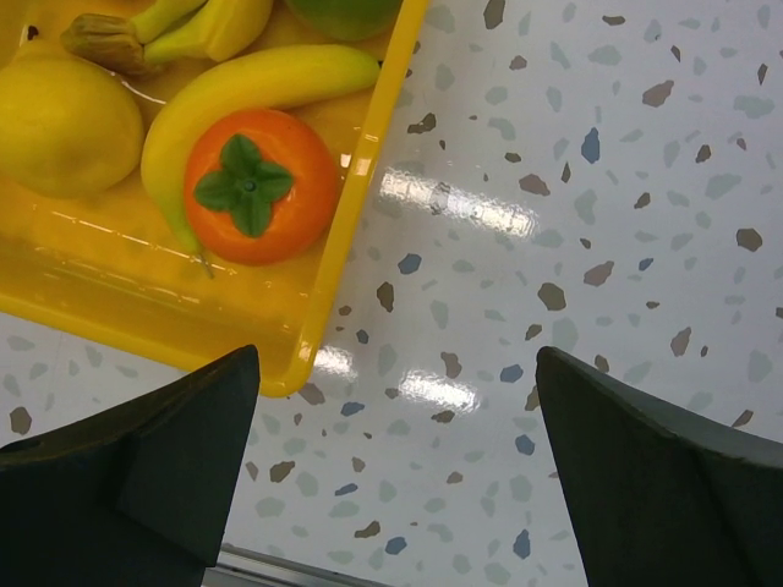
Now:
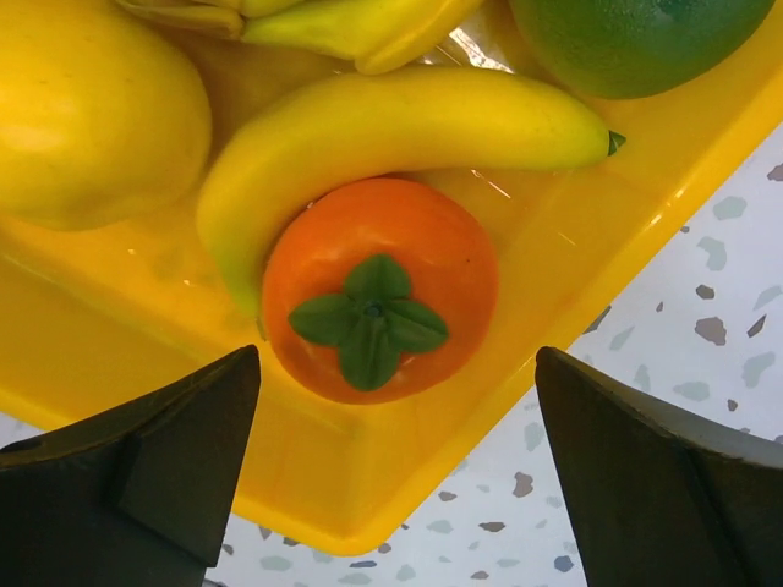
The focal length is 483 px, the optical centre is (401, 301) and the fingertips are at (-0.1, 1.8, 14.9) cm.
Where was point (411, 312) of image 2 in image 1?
[267, 171]
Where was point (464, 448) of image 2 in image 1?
[330, 283]
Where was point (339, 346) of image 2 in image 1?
[231, 210]
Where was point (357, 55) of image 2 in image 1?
[205, 45]
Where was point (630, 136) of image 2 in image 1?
[386, 58]
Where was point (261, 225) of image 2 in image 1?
[179, 167]
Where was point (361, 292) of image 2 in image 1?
[234, 166]
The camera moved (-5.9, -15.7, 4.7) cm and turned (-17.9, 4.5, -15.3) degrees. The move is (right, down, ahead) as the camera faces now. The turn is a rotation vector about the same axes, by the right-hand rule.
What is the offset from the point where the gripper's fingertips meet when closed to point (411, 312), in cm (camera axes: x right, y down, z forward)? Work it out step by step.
Match in image 1: (267, 171)
Lens distortion: small
Corrected for the turn = (267, 171) rotated by (17.9, -4.5, 15.3) degrees = (269, -62)
Disparity in y = -62 − 312 = -374 px
Pixels from centre = -62 − 301 = -363 px
Depth = (focal length × move down − pixels from centre × move ahead) / disparity = (483 × (-15.7) − (-363) × 4.7) / (-374) = (-7583.1 − (-1706.1)) / (-374) = -5877 / (-374) = 15.7 cm
Right of the camera = (x − centre x) × depth / focal length = (411 − 401) × 15.7 / 483 = 0.3 cm
Down from the camera = (y − centre y) × depth / focal length = (312 − 301) × 15.7 / 483 = 0.4 cm
From the fingertips = (right, down, depth) − fingertips = (0.3, 0.4, 15.7) − (-0.1, 1.8, 14.9) = (0.4, -1.4, 0.8) cm
Between the fingers? no
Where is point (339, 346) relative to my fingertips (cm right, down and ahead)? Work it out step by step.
Match in image 1: (231, 210)
Lens distortion: small
Corrected for the turn = (231, 210) rotated by (17.9, -4.5, 15.3) degrees = (218, -24)
Disparity in y = -24 − 346 = -370 px
Pixels from centre = -24 − 301 = -325 px
Depth = (focal length × move down − pixels from centre × move ahead) / disparity = (483 × (-15.7) − (-325) × 4.7) / (-370) = (-7583.1 − (-1527.5)) / (-370) = -6055.6 / (-370) = 16.4 cm
Right of the camera = (x − centre x) × depth / focal length = (339 − 401) × 16.4 / 483 = -2.1 cm
Down from the camera = (y − centre y) × depth / focal length = (346 − 301) × 16.4 / 483 = 1.5 cm
From the fingertips = (right, down, depth) − fingertips = (-2.1, 1.5, 16.4) − (-0.1, 1.8, 14.9) = (-2.0, -0.3, 1.5) cm
Between the fingers? maybe
